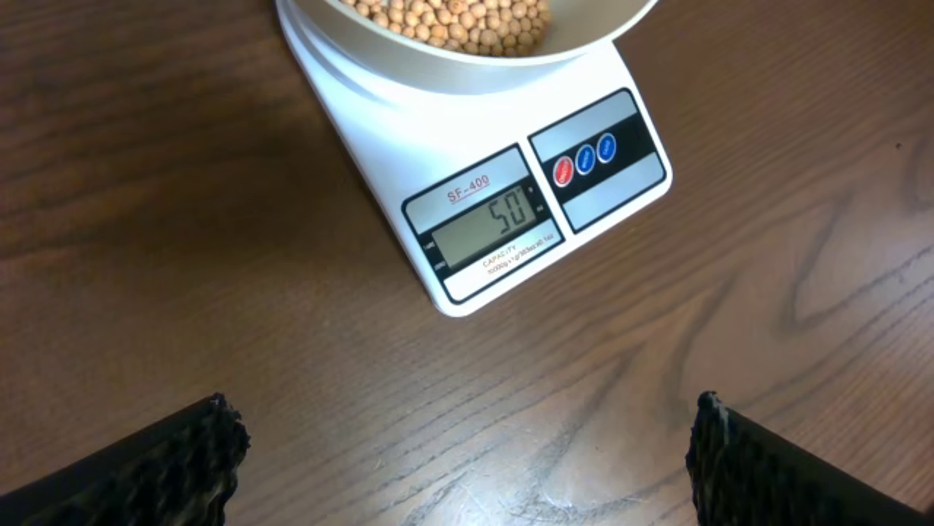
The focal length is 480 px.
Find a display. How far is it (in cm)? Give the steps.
Position in the image: (504, 216)
Opposite edges: (439, 250), (527, 203)
Apparent size = √((527 − 439)² + (250 − 203)²) = 100 px
Actual size ≈ 5.0 cm
Depth = focal length × actual size ÷ apparent size = 480 × 5.0 ÷ 100 = 24.0 cm
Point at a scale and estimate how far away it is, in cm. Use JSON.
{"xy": [507, 173], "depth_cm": 23.2}
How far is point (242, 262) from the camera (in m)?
0.216
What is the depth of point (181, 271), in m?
0.210
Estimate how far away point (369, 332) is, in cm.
22.7
